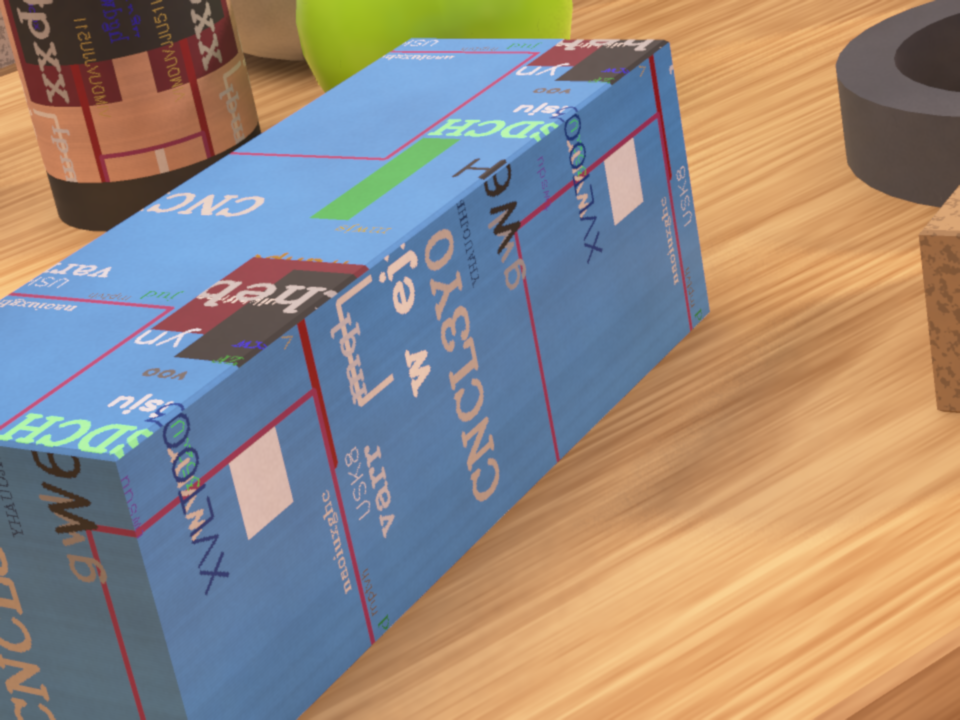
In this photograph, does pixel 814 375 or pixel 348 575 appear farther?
pixel 814 375

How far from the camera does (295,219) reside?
424 millimetres

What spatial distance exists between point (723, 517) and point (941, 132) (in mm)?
149

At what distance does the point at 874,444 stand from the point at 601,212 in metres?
0.074

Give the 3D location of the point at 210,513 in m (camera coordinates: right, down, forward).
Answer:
(-0.044, 0.025, 0.364)

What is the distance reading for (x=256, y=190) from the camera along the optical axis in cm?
44.3

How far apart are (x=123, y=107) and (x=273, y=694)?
27.3cm

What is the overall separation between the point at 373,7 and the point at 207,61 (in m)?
0.050

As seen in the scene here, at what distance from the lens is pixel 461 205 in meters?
0.420

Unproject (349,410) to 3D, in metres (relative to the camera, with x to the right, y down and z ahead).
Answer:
(-0.023, 0.009, 0.395)

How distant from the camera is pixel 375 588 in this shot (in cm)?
40.6

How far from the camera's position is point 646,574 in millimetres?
413

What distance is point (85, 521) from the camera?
0.354 metres

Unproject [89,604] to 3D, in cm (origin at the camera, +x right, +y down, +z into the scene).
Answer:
(-6.3, 4.0, 36.3)

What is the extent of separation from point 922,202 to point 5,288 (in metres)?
0.245

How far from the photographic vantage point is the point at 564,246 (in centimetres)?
45.3

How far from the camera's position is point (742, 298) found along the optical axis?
0.516 meters

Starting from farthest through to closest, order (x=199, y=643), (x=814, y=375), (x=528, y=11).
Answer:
(x=528, y=11), (x=814, y=375), (x=199, y=643)

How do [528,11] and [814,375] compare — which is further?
[528,11]

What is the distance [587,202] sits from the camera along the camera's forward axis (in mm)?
460

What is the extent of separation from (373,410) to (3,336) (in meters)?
0.067

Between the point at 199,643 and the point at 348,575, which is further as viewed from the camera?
the point at 348,575

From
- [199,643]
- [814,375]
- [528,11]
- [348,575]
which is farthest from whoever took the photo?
[528,11]
